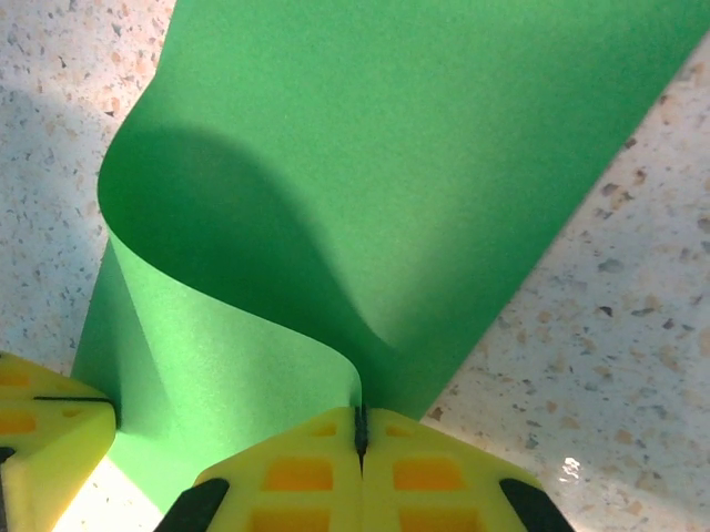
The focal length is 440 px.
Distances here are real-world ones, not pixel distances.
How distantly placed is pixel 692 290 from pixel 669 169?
0.82 inches

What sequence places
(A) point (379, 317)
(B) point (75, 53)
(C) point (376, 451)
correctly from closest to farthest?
(C) point (376, 451) < (A) point (379, 317) < (B) point (75, 53)

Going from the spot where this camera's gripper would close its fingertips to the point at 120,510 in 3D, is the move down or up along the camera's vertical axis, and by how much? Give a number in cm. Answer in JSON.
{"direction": "down", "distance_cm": 4.8}

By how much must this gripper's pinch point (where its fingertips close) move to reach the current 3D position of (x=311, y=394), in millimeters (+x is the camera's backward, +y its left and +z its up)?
(-8, 12, 6)

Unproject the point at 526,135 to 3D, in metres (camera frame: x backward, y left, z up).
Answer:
(-0.075, -0.030, 0.024)

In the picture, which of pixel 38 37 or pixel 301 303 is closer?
pixel 301 303

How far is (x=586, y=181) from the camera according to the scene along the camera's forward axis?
0.075m

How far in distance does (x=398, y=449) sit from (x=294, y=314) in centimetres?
4.2

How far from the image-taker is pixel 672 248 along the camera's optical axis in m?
0.073

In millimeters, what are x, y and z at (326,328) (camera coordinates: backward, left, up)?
(-98, 7, -13)

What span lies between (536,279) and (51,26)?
0.461 ft

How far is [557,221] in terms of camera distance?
3.06 inches

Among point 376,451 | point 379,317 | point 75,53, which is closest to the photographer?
point 376,451

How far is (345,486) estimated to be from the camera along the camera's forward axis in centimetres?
6.0

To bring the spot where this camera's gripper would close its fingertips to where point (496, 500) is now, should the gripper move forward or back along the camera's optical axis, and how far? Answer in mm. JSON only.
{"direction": "back", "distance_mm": 36}

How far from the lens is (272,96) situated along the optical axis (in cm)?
9.3

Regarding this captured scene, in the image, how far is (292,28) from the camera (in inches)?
3.46

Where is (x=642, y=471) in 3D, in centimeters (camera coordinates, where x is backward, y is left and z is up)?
(-8.1, -5.4, -3.8)

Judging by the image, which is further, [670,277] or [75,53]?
[75,53]

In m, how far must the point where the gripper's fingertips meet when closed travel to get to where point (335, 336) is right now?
0.021

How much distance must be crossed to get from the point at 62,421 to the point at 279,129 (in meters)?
0.098

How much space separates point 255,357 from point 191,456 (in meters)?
0.046

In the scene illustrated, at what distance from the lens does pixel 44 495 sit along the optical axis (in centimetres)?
10.9

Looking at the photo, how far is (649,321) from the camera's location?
0.076 meters

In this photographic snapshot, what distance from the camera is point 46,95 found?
124 mm

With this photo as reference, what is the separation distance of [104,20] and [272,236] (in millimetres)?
73

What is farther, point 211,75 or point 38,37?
point 38,37
